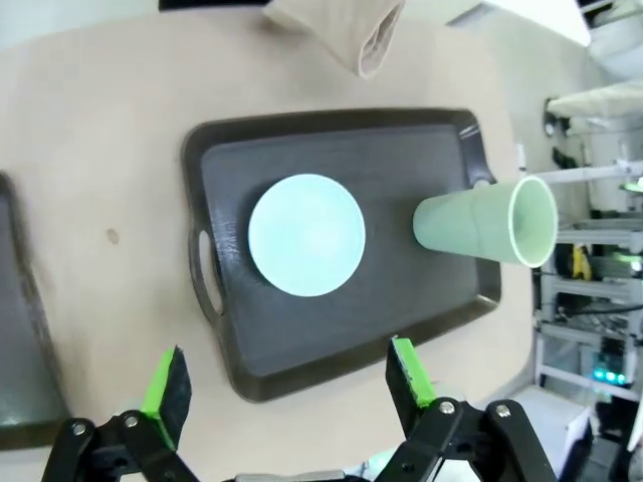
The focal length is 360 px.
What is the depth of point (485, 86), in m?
0.504
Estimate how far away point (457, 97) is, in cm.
48.0
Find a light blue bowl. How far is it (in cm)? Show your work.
Location: (306, 234)
Endpoints: (306, 174), (306, 296)
Size in the image = 296 - 174 = 122 px
Physical size ≈ 11.4 cm
Depth = focal length * physical size / size in the image = 360 * 11.4 / 122 = 33.6 cm
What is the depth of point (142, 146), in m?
0.330
